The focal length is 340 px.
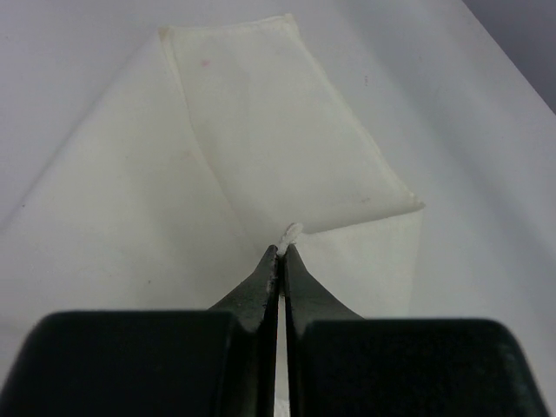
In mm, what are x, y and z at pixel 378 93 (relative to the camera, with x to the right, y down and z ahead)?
(102, -124, 363)

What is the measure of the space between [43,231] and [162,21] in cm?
21.0

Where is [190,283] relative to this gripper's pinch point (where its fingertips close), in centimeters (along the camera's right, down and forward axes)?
(-5.8, 2.9, 7.3)

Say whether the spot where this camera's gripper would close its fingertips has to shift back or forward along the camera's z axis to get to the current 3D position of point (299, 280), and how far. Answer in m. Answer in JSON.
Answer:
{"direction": "back", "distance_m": 0.046}

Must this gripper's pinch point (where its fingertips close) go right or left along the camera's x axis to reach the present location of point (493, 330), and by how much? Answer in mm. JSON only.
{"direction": "right", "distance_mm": 23}

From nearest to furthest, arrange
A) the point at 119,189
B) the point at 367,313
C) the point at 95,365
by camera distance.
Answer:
the point at 95,365 < the point at 119,189 < the point at 367,313

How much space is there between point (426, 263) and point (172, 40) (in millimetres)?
295

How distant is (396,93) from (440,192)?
0.397ft

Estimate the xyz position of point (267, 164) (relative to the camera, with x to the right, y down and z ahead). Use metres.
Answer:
(-0.013, -0.037, 0.278)

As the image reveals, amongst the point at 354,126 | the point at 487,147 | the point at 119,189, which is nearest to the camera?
the point at 119,189

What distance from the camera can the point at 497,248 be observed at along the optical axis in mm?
332

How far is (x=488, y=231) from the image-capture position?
338mm

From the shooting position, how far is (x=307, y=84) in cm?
33.0

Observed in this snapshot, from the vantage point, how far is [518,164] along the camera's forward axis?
0.399m

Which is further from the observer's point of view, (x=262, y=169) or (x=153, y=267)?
(x=262, y=169)

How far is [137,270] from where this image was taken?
21.4 centimetres

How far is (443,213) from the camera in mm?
326

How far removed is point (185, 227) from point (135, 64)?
144 mm

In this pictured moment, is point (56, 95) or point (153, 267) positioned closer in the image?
point (153, 267)

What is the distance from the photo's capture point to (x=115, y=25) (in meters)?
0.283

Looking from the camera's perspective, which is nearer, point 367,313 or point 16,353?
point 16,353

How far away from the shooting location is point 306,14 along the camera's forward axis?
37.6cm

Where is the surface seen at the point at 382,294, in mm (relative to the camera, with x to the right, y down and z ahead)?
(79, 66, 268)

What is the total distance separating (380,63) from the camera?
1.260ft

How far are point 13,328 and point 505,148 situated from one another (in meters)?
0.487

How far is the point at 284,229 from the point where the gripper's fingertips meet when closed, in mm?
111

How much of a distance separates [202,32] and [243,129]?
0.108 meters
